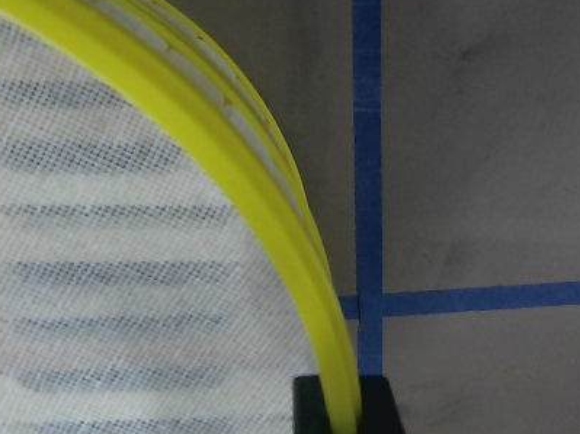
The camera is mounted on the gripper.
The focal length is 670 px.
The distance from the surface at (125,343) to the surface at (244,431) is 0.037 metres.
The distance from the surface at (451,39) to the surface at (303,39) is 0.052 metres.
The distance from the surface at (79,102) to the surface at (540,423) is 0.234 metres.
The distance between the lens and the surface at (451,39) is 0.231 metres.
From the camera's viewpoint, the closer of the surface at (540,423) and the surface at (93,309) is the surface at (93,309).
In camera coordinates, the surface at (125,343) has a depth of 0.163 metres.
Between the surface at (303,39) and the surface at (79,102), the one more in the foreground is the surface at (79,102).
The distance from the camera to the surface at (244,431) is 0.170 metres.
